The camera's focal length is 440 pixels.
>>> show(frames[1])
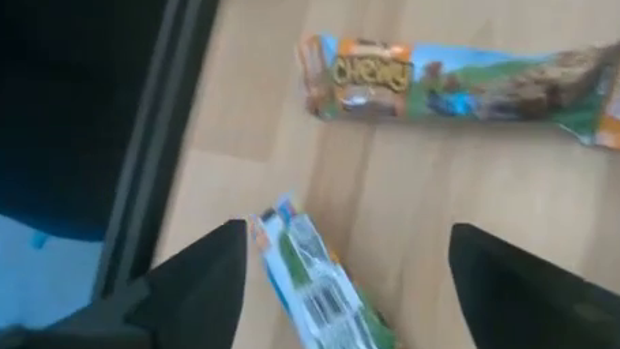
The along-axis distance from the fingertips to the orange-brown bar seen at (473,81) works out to 7.3 cm.
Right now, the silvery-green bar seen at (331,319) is 7.5 cm from the gripper tips.
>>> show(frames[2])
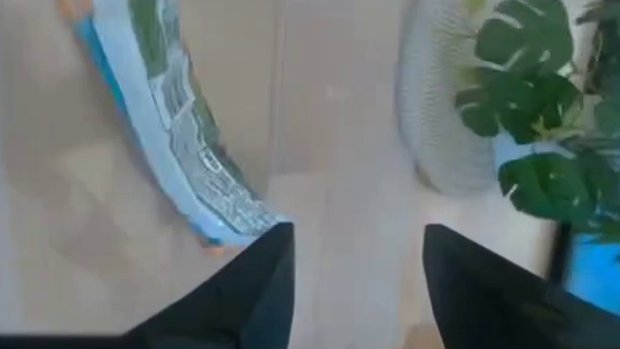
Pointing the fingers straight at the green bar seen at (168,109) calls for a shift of 6.6 cm left and 1.9 cm up.
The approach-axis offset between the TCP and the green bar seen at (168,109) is 7.3 cm.
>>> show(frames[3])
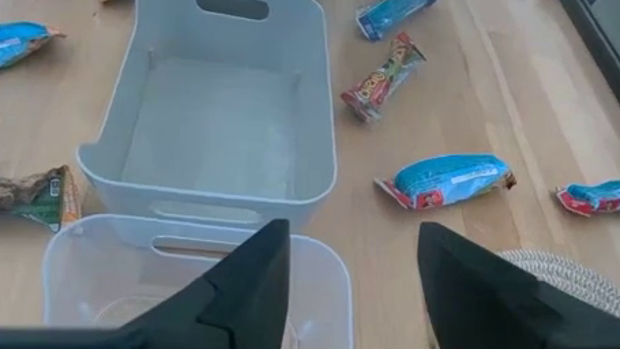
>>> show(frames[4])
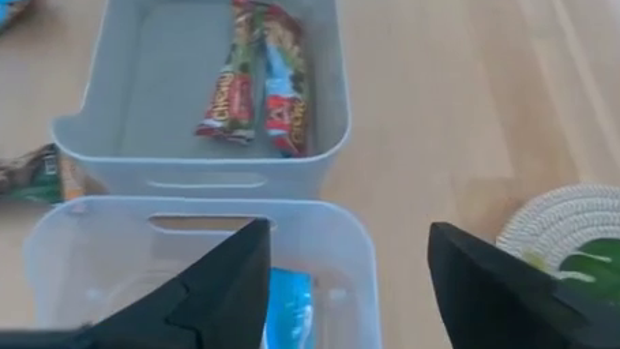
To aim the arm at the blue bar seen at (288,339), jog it 2.2 cm left and 9.6 cm down.
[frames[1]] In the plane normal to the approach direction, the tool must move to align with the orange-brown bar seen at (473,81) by 5.0 cm right and 3.1 cm up.
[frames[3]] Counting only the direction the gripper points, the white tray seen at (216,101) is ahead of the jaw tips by 27.0 cm.
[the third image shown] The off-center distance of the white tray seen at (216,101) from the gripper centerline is 9.1 cm left.
